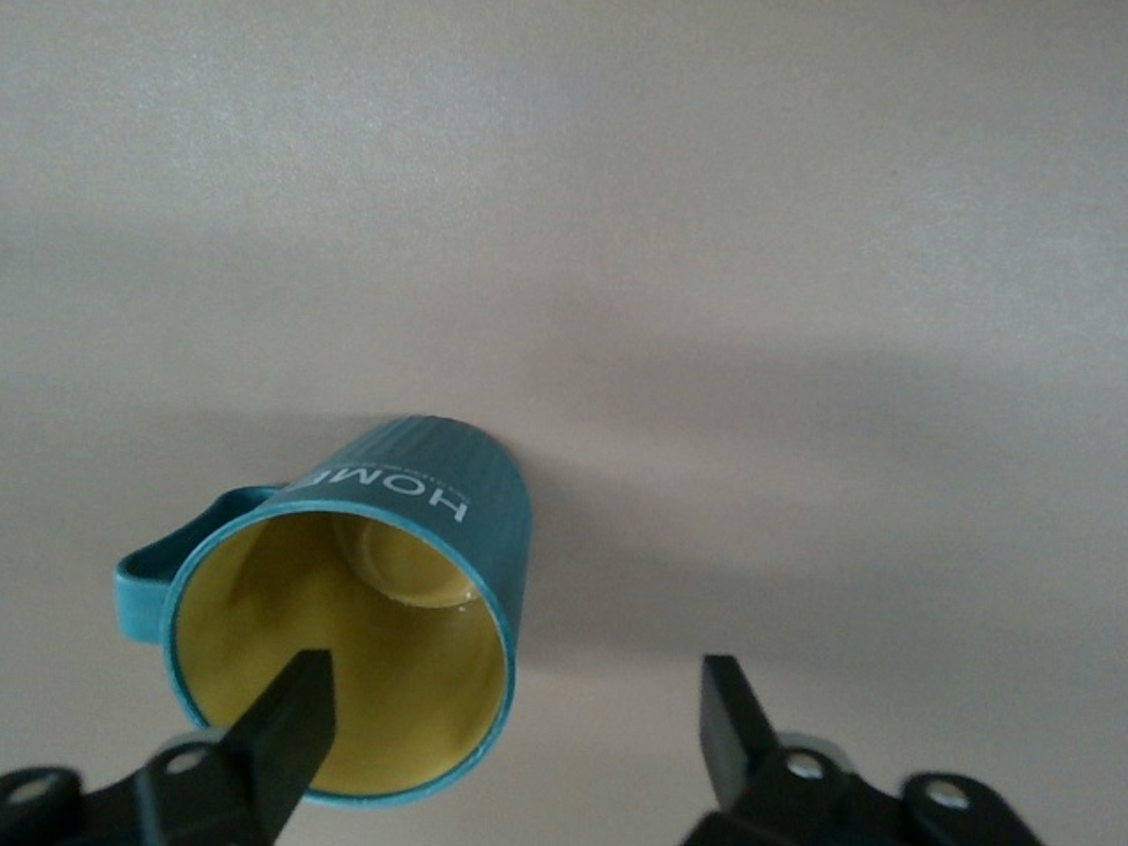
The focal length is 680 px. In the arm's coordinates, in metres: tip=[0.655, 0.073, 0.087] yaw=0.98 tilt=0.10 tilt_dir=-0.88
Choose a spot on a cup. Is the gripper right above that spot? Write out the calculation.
Cup: at (415, 512)
Where the gripper would land: (523, 673)
Error right in the picture ~ -0.025 m
Error up in the picture ~ 0.040 m
Picture right, in the arm's axes = (cos(yaw), sin(yaw)) = (cos(0.98), sin(0.98)) = (0.557, 0.830)
Picture up, in the arm's axes = (-sin(yaw), cos(yaw)) = (-0.830, 0.557)
Move = error right * picture right + error up * picture up = -0.025 * (0.557, 0.830) + 0.040 * (-0.830, 0.557) = (-0.047, 0.002) m
Goal = tip + move = (0.655, 0.073) + (-0.047, 0.002) = (0.608, 0.075) m
Length of the move = sqrt((-0.047)**2 + 0.002**2) = 0.047 m
Lined up (within 0.02 m)? 0.047 >= 0.02, so no
